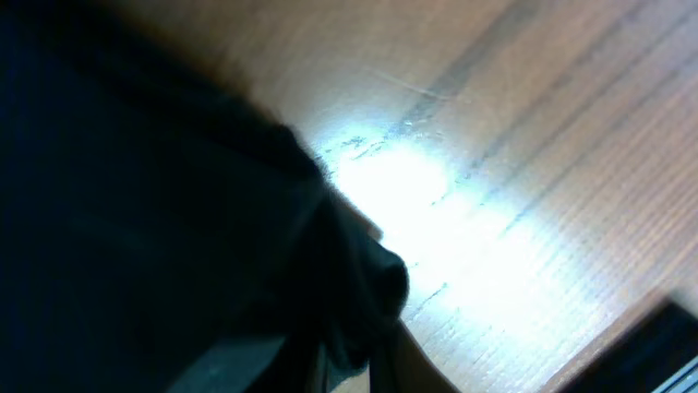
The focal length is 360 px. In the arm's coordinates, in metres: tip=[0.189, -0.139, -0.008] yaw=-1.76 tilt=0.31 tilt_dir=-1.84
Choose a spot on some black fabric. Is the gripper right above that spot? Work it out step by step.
Black fabric: at (185, 245)
Spot straight below the gripper: (345, 325)
Gap right in the picture ≈ -0.035 m
Gap up in the picture ≈ 0.030 m
Picture right, in the arm's axes = (cos(yaw), sin(yaw)) = (cos(-1.76), sin(-1.76)) = (-0.188, -0.982)
Picture up, in the arm's axes = (-sin(yaw), cos(yaw)) = (0.982, -0.188)
Move = gap right * picture right + gap up * picture up = -0.035 * (-0.188, -0.982) + 0.030 * (0.982, -0.188) = (0.036, 0.029) m
Goal = tip + move = (0.189, -0.139) + (0.036, 0.029) = (0.225, -0.110) m
Length of the move = sqrt(0.036^2 + 0.029^2) = 0.046 m
Lined up (within 0.02 m)? 0.046 >= 0.02, so no
